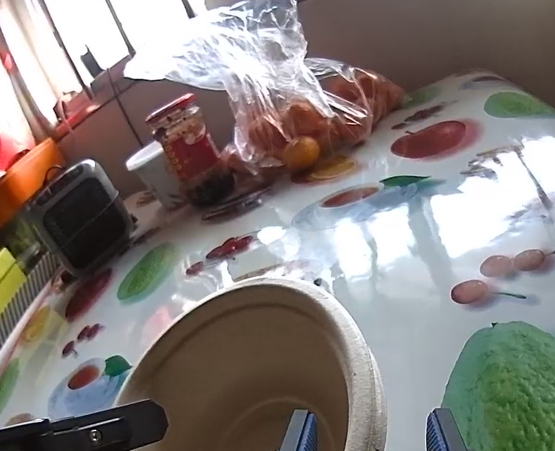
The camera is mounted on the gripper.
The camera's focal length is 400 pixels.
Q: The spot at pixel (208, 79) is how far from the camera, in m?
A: 0.498 metres.
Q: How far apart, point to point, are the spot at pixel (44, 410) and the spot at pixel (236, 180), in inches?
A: 13.7 inches.
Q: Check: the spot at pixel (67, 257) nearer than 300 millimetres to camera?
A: No.
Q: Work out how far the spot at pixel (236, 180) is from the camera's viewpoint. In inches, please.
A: 20.1 inches.
